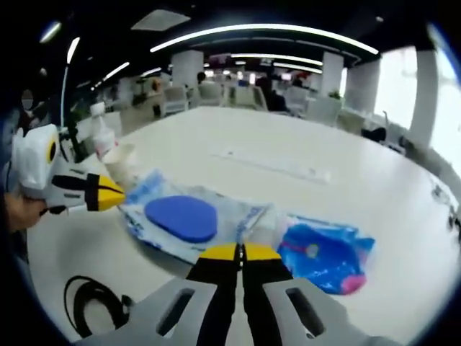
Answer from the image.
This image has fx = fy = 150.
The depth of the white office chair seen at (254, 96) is 195 cm.
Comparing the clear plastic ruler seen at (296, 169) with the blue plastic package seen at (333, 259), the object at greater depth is the clear plastic ruler.
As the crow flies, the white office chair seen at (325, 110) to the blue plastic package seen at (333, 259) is 222 cm.
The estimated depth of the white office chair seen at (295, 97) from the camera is 229 cm.
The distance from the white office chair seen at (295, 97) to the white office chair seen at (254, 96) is 88 cm.
